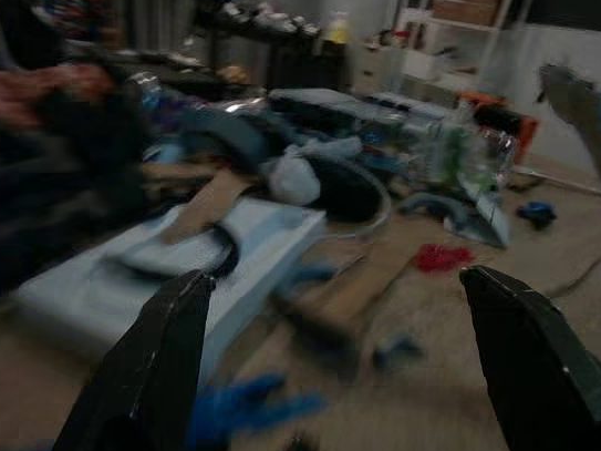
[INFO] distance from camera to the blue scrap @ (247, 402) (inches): 8.1
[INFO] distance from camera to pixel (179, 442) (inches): 3.2
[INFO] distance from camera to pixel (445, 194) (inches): 19.4
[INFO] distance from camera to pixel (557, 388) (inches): 2.8
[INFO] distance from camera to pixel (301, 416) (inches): 8.2
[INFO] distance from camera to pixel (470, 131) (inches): 20.0
